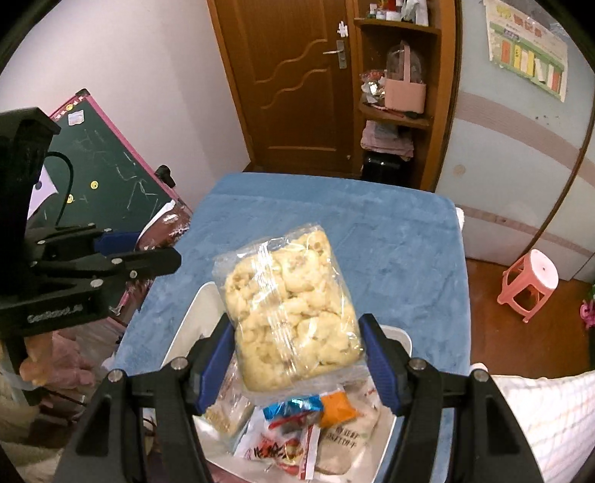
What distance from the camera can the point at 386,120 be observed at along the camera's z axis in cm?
80.3

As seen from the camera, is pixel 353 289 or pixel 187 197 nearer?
pixel 353 289

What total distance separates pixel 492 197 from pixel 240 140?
1698 mm

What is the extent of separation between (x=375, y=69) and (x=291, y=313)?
142.5cm

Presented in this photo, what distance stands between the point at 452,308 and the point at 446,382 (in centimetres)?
35.9

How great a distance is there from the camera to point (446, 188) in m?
0.867

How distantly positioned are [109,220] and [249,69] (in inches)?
51.06

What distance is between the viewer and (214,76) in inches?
46.61

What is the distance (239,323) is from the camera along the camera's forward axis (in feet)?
0.355

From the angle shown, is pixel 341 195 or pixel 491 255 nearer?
pixel 341 195

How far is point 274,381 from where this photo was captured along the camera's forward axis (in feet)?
0.319

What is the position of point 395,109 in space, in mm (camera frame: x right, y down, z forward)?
(414, -574, 822)

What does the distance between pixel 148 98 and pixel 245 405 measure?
1.264 m

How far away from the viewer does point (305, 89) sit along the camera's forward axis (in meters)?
1.282

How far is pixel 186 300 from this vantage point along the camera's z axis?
425mm

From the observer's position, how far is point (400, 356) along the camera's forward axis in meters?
0.079

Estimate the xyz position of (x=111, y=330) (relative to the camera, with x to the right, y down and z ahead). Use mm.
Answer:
(-647, 294, 571)

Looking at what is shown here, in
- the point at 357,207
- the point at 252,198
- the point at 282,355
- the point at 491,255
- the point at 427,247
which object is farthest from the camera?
the point at 491,255

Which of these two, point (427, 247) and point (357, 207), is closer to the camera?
point (427, 247)

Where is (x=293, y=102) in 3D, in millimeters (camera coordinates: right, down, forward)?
(-29, -944, 1383)

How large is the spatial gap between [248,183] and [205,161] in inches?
36.16

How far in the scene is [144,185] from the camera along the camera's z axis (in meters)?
0.710

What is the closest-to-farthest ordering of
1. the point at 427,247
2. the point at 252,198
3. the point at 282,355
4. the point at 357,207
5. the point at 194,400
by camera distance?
1. the point at 194,400
2. the point at 282,355
3. the point at 427,247
4. the point at 357,207
5. the point at 252,198
